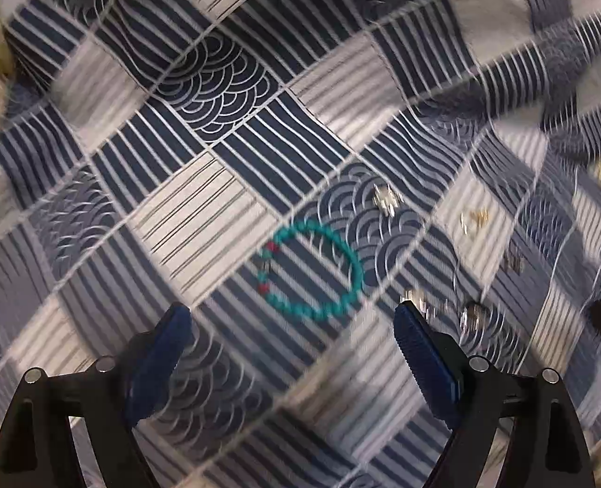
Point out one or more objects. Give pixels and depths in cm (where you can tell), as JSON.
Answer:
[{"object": "teal bead bracelet", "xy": [310, 270]}, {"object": "blue patchwork blanket", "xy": [218, 104], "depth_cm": 18.9}]

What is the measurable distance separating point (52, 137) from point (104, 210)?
0.091 metres

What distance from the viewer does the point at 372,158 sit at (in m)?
0.198

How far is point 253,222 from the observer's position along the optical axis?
17.3 centimetres

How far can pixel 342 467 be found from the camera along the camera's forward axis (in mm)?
135

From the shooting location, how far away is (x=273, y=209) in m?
0.177

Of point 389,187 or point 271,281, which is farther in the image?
point 389,187

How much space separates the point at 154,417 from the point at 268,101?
0.227 meters

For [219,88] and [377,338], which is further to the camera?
[219,88]

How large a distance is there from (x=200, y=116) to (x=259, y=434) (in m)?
0.214

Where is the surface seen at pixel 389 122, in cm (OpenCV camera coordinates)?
(7.2, -9.6, 20.8)

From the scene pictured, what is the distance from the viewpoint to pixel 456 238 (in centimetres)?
18.9

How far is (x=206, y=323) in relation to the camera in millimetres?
152

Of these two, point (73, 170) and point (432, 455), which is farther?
point (73, 170)

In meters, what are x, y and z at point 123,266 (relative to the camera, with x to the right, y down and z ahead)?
(-0.109, 0.015, 0.153)

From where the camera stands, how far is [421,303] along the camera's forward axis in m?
0.171

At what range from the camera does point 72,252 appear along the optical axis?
0.149m

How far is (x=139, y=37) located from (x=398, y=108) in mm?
207
